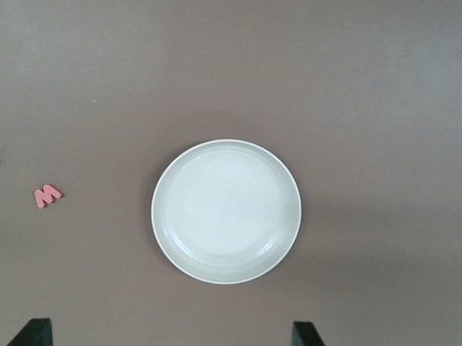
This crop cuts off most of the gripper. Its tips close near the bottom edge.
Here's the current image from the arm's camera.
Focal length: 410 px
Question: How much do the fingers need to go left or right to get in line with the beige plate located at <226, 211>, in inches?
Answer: Looks like 1.9in right.

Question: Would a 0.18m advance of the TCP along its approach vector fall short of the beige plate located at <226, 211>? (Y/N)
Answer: Y

